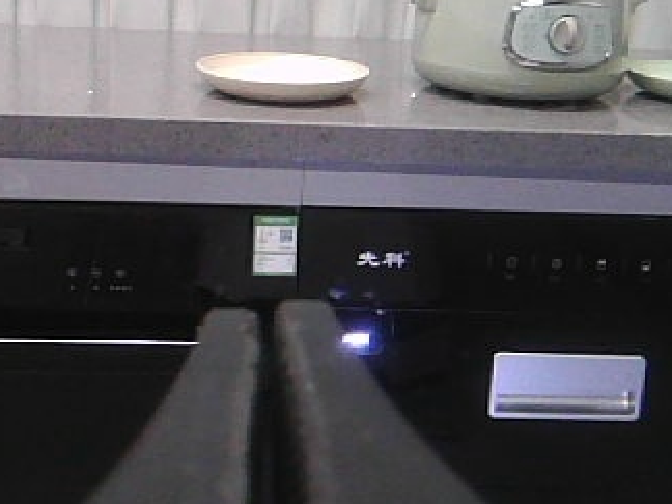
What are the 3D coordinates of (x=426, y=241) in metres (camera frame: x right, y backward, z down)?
(0.091, -1.054, -0.011)

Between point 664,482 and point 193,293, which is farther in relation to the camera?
point 664,482

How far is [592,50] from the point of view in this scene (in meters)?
1.084

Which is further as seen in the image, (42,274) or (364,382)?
(42,274)

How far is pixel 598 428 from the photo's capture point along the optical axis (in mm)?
1147

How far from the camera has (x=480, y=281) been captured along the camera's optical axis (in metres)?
1.075

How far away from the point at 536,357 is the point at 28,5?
3.089ft

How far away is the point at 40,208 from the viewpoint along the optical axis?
99.4 centimetres

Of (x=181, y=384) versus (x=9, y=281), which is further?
(x=9, y=281)

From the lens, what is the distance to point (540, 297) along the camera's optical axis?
1.089m

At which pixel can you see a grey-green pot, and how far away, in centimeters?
[523,38], 106.9 centimeters

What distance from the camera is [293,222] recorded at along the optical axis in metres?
1.031

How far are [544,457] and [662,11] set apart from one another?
2.686ft

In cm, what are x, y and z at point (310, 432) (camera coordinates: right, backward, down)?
(-0.2, -9.1, 1.5)

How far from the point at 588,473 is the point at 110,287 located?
54.4 cm

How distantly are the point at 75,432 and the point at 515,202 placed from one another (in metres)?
0.499

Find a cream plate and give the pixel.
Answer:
[283,75]

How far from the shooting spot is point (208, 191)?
3.308 ft

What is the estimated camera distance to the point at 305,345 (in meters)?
0.105
